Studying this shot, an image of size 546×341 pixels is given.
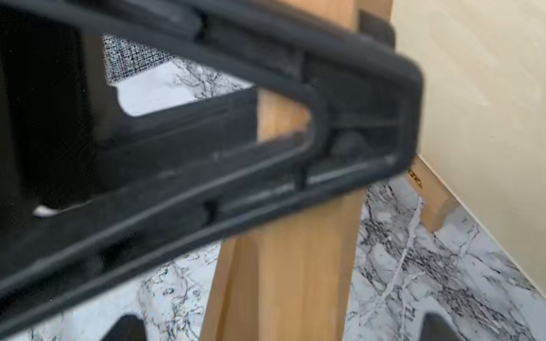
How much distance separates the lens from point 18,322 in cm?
7.3

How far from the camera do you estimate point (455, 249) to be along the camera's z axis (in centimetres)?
46.7

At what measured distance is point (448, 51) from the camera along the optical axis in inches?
16.93

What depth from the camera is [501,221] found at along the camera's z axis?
403 mm

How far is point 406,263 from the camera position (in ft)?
1.512

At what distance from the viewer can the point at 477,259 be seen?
461 millimetres

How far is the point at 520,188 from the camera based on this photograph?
1.263 ft

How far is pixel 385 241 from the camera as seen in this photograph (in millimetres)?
476

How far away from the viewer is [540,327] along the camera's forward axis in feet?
1.375
